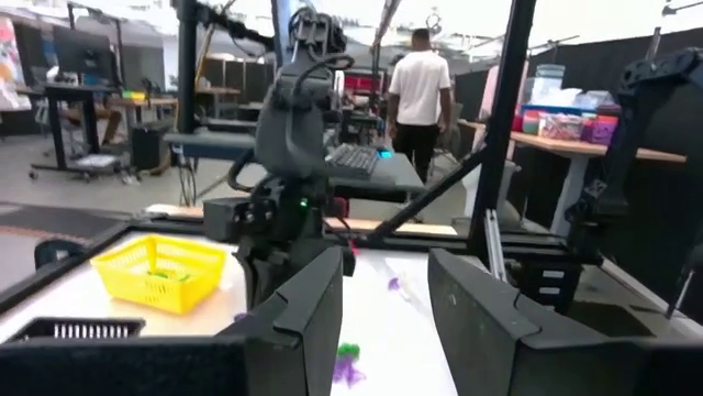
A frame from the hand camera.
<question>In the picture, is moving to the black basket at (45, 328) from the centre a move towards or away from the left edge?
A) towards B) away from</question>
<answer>A)</answer>
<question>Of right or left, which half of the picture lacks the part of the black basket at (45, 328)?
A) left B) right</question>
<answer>B)</answer>
